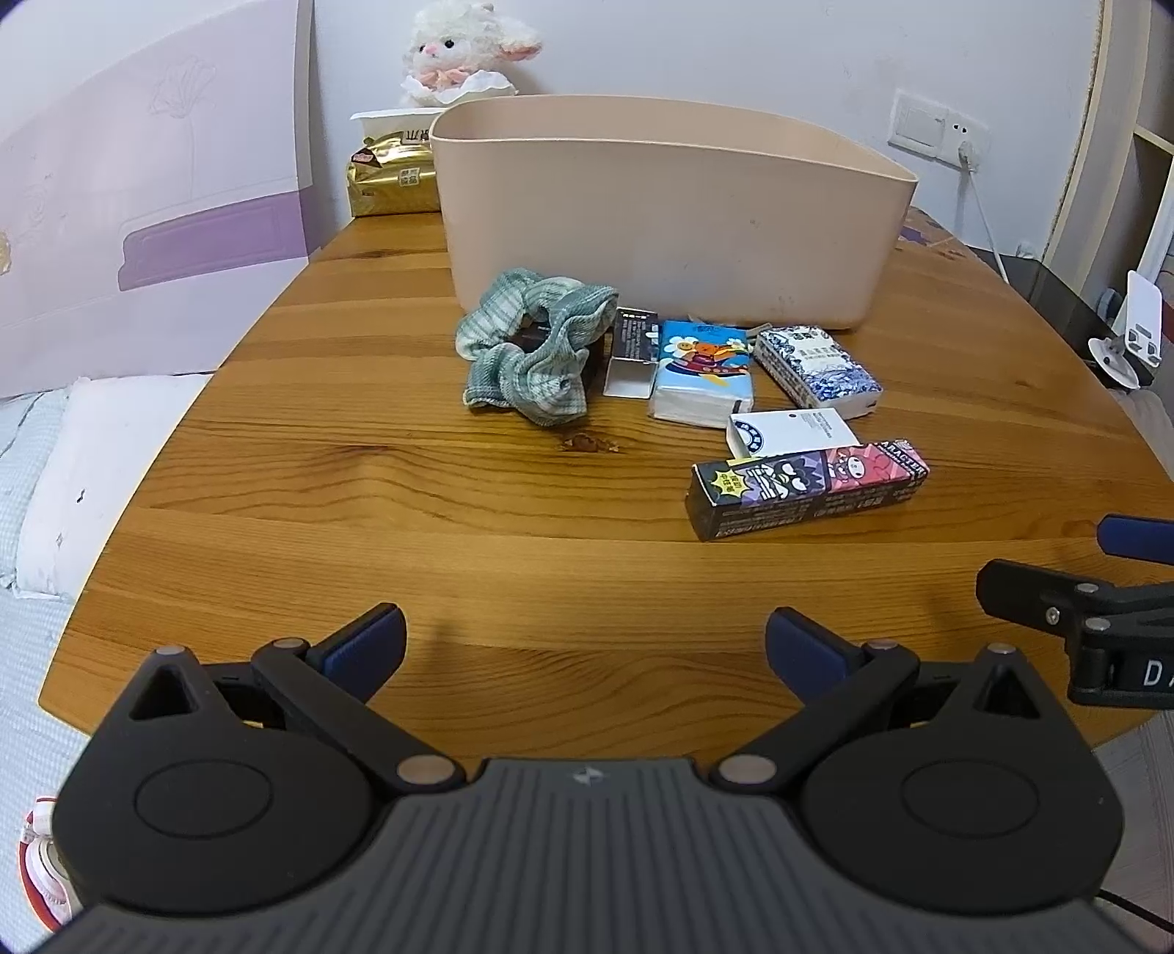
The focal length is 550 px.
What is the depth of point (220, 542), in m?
0.21
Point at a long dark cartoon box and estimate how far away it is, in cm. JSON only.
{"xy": [807, 487], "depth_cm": 20.9}
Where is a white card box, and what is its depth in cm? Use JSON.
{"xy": [793, 434], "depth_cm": 24.4}
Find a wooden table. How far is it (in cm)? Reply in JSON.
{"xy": [366, 500], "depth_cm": 22.8}
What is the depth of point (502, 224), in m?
0.26
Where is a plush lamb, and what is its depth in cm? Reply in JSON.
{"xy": [461, 54], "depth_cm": 45.2}
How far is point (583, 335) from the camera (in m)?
0.23
